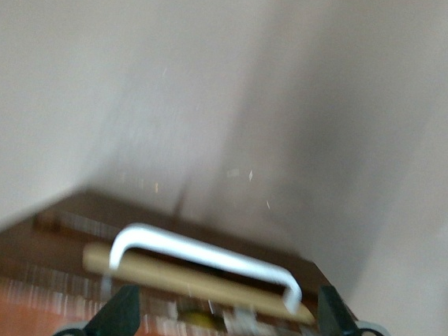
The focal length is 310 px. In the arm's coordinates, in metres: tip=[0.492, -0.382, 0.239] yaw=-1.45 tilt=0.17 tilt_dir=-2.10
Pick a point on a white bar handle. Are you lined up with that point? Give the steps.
White bar handle: pixel (138, 235)
Going straight down, the gripper lands at: (215, 190)
Gap right in the image: about -0.066 m
Gap up in the image: about 0.002 m
Image right, in the arm's axes = (cos(yaw), sin(yaw)) = (cos(-1.45), sin(-1.45)) = (0.121, -0.993)
Image up, in the arm's axes = (-sin(yaw), cos(yaw)) = (0.993, 0.121)
Move = gap right * image right + gap up * image up = -0.066 * (0.121, -0.993) + 0.002 * (0.993, 0.121) = (-0.006, 0.066) m
Goal = tip + move = (0.492, -0.382) + (-0.006, 0.066) = (0.486, -0.316) m
Distance to move = sqrt((-0.006)^2 + 0.066^2) = 0.066 m
Lined up (within 0.02 m)? 0.066 >= 0.02, so no
